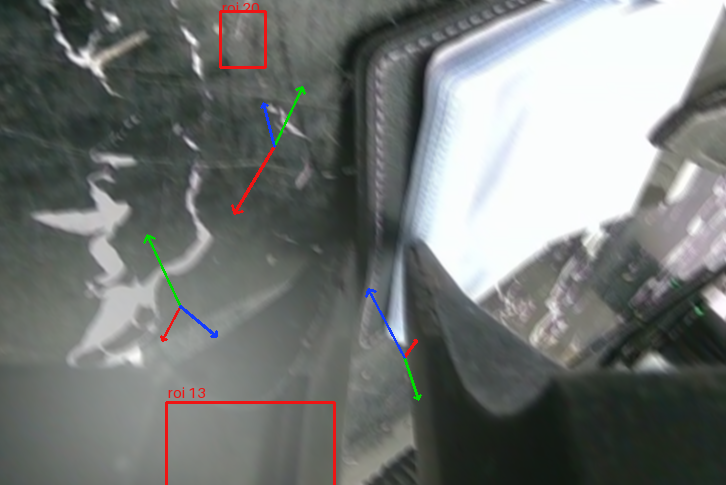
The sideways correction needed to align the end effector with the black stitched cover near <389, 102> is 0.3 centimeters to the right.
